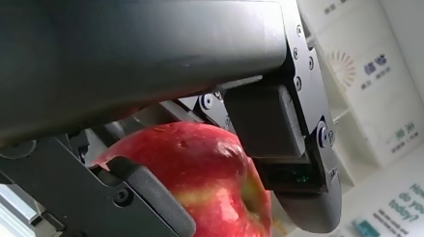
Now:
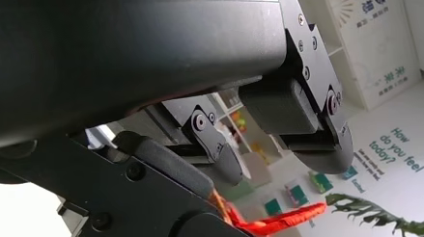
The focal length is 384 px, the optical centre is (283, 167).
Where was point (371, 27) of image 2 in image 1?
[375, 87]
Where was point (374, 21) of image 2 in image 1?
[377, 82]
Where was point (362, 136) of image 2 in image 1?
[380, 195]
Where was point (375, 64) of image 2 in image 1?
[384, 122]
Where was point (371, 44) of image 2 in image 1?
[377, 104]
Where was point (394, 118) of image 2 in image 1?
[411, 174]
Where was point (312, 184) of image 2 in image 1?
out of view
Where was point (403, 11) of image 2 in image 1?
[405, 69]
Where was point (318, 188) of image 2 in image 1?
out of view
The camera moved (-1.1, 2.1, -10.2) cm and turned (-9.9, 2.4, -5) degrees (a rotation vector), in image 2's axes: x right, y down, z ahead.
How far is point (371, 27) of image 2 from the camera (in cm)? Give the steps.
Same point in image 1: (375, 87)
Lens distortion: small
Corrected for the turn = (375, 87) rotated by (9.9, -2.4, 5) degrees = (372, 24)
Shift in y = 24 - 27 = -3 px, too small to triangulate
Depth by eye ≈ 378.2 cm
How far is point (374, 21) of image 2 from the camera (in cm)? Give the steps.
Same point in image 1: (377, 82)
Lens distortion: small
Corrected for the turn = (377, 82) rotated by (9.9, -2.4, 5) degrees = (375, 19)
Shift in y = 19 - 21 = -2 px, too small to triangulate
Depth by eye ≈ 375.9 cm
